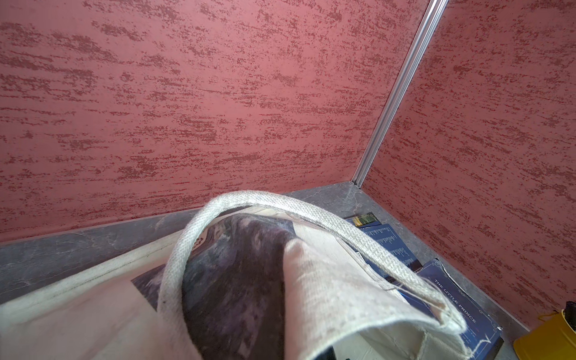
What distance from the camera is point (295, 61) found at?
47.1cm

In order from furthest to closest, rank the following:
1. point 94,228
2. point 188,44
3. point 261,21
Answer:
point 94,228, point 261,21, point 188,44

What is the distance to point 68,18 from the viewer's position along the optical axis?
0.276 metres

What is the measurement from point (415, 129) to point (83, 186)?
35.94 inches

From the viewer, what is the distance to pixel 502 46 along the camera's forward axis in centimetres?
51.2

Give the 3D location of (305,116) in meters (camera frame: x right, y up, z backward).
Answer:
(0.055, 0.164, -0.573)

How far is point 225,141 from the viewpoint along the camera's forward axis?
0.490 metres

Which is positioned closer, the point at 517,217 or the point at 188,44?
the point at 188,44

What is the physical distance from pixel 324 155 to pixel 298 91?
254mm

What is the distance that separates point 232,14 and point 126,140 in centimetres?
29.6

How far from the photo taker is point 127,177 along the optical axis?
0.426 metres

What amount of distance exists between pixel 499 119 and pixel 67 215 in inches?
40.73

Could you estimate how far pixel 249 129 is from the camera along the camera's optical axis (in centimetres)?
50.7

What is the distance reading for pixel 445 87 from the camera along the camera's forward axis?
0.616 metres

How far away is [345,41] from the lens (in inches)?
20.18

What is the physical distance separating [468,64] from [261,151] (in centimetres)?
62.8

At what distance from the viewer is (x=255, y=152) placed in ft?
1.822

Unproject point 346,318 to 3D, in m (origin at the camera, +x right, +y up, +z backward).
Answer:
(0.018, -0.039, -0.060)

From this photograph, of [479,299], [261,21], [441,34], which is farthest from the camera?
[441,34]

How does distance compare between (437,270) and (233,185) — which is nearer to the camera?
(437,270)

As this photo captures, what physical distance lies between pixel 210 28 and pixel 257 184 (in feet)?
1.238

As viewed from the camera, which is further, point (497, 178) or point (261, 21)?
point (497, 178)

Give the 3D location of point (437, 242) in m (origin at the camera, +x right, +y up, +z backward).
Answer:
(0.510, -0.201, -0.679)
